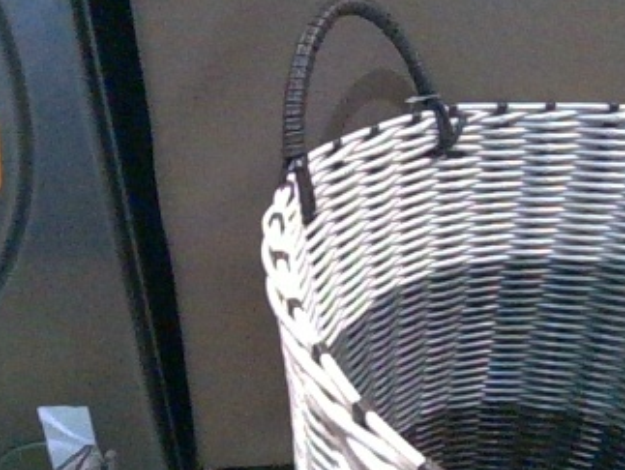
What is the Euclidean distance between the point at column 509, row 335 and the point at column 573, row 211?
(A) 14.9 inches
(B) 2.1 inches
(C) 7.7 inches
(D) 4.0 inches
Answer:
(D)
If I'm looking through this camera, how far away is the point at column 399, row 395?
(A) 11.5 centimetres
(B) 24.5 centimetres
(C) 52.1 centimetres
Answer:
(C)
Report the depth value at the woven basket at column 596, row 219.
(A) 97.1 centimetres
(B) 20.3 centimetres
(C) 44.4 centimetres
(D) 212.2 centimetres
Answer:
(C)
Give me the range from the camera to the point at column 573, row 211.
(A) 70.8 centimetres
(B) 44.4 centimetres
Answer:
(B)
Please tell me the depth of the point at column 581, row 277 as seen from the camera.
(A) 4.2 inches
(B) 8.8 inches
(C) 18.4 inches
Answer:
(C)
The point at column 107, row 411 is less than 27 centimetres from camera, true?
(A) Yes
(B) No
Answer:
(B)
